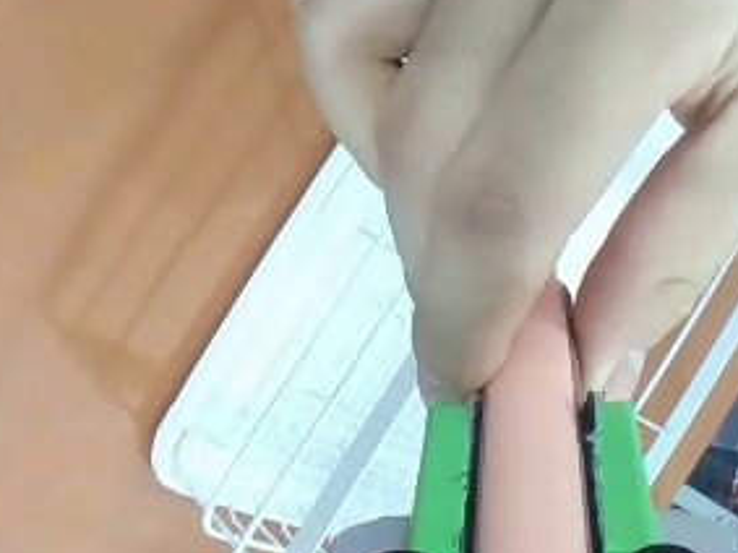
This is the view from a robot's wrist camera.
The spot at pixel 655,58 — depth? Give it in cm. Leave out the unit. 15.4
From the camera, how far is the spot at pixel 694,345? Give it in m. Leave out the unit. 0.928
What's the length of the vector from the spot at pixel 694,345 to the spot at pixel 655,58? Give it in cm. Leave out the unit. 83.2
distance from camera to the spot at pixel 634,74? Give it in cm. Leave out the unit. 15.5
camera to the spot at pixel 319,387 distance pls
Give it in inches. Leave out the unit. 23.9
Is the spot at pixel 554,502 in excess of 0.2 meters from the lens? no
